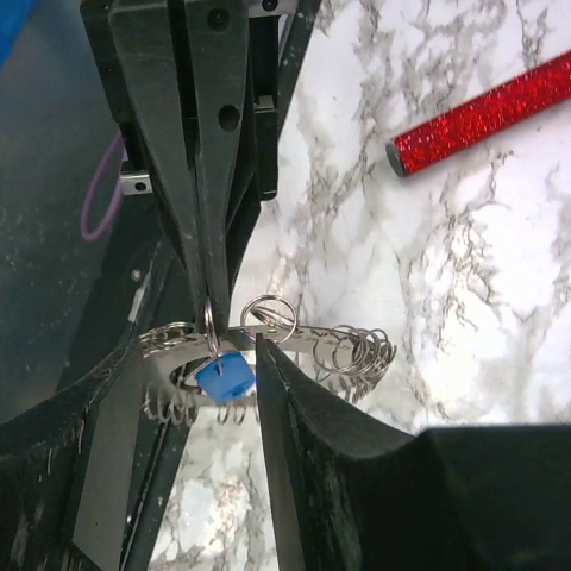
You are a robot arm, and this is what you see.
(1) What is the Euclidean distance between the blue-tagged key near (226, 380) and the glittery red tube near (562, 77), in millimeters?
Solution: 421
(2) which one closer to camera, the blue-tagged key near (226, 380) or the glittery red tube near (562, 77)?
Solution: blue-tagged key
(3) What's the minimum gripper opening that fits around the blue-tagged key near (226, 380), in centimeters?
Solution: 2.0
